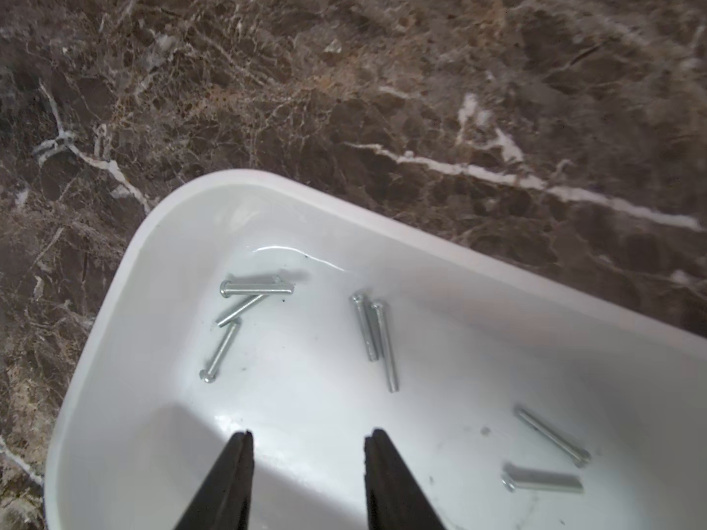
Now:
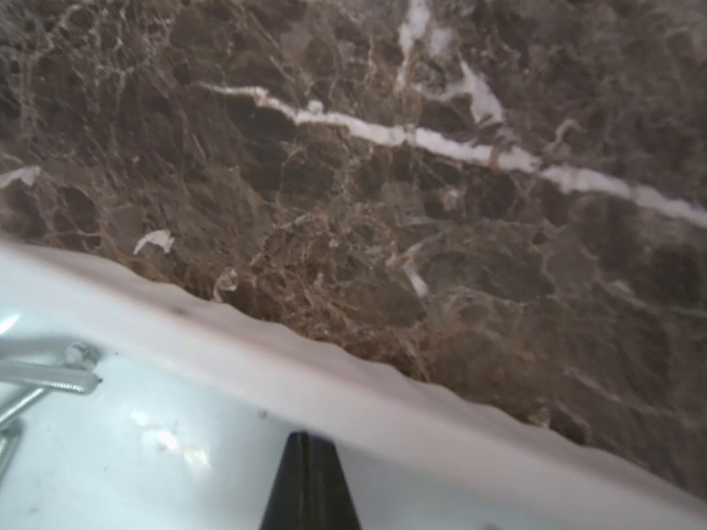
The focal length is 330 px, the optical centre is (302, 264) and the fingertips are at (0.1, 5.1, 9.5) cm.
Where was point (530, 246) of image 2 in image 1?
[541, 233]
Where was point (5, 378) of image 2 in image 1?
[243, 292]
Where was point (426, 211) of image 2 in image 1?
[474, 211]
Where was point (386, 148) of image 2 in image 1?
[450, 176]
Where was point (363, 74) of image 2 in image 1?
[437, 136]
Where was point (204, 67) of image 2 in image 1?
[347, 134]
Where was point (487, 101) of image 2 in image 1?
[513, 149]
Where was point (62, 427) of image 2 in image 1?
[263, 323]
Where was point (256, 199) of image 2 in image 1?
[374, 203]
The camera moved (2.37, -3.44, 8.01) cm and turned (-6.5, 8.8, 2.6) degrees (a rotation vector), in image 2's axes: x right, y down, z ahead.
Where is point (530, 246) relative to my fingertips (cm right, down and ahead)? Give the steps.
Same point in image 1: (541, 233)
Lens distortion: small
Without the rotation = (541, 233) rotated by (6.5, -8.8, -2.6) degrees = (472, 190)
Parallax in x = 472 − 530 = -58 px
Pixels from centre = 472 − 302 = 170 px
Depth = (focal length × move right − pixels from centre × move ahead) ÷ parallax = (330 × 2.37 − 170 × 8.01) ÷ (-58) = (782.1 − 1361.7) ÷ (-58) = -579.6 ÷ (-58) = 10.0 cm
Right of the camera = (x − centre x) × depth ÷ focal length = (530 − 302) × 10.0 ÷ 330 = 6.9 cm
Down from the camera = (y − centre y) × depth ÷ focal length = (246 − 264) × 10.0 ÷ 330 = -0.5 cm
Offset = (right, down, depth) − fingertips = (6.9, -0.5, 10.0) − (0.1, 5.1, 9.5) = (6.8, -5.6, 0.5) cm
Between the fingers? no
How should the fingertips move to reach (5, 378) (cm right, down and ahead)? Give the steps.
Same point in image 1: (243, 292)
Lens distortion: small
Without the rotation = (243, 292) rotated by (6.5, -8.8, -2.6) degrees = (190, 259)
Parallax in x = 190 − 5 = 185 px
Pixels from centre = 190 − 302 = -112 px
Depth = (focal length × move right − pixels from centre × move ahead) ÷ parallax = (330 × 2.37 − (-112) × 8.01) ÷ 185 = (782.1 − (-897.12)) ÷ 185 = 1679.22 ÷ 185 = 9.1 cm
Right of the camera ≈ -8.2 cm
Down from the camera ≈ 2.9 cm
Offset = (right, down, depth) − fingertips = (-8.2, 2.9, 9.1) − (0.1, 5.1, 9.5) = (-8.3, -2.2, -0.4) cm
Between the fingers? no
